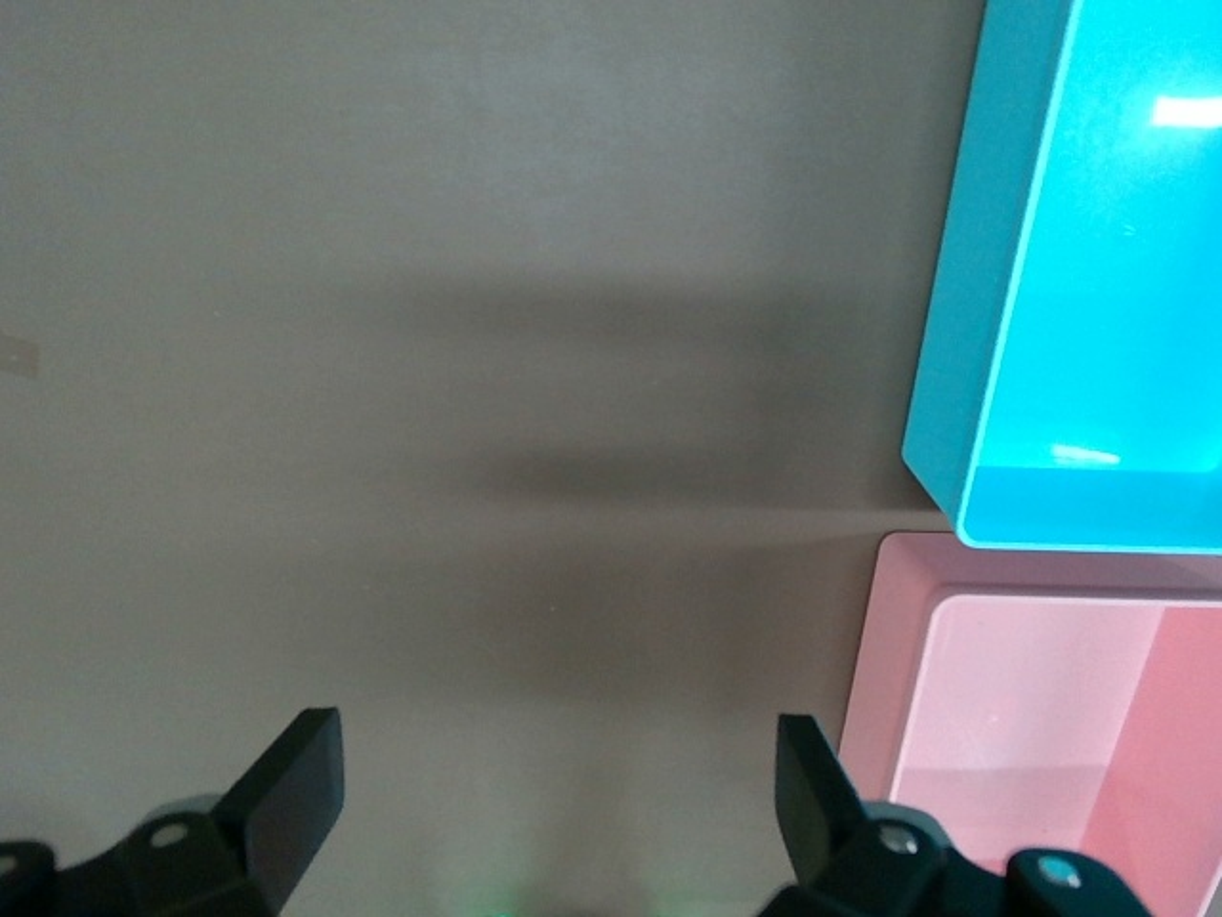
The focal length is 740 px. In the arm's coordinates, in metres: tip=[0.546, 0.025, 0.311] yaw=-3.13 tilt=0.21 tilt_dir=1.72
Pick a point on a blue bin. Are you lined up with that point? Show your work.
Blue bin: pixel (1066, 415)
Spot straight below the gripper: (577, 396)
Gap right in the picture: about 0.316 m
Gap up in the picture: about -0.019 m
Picture right, in the arm's axes = (cos(yaw), sin(yaw)) = (cos(-3.13), sin(-3.13)) = (-1.000, -0.012)
Picture up, in the arm's axes = (-sin(yaw), cos(yaw)) = (0.012, -1.000)
Move = gap right * picture right + gap up * picture up = 0.316 * (-1.000, -0.012) + (-0.019) * (0.012, -1.000) = (-0.316, 0.015) m
Target = tip + move = (0.546, 0.025) + (-0.316, 0.015) = (0.230, 0.040) m
Length of the move = sqrt((-0.316)^2 + 0.015^2) = 0.316 m
Lined up (within 0.02 m)? 0.316 >= 0.02, so no
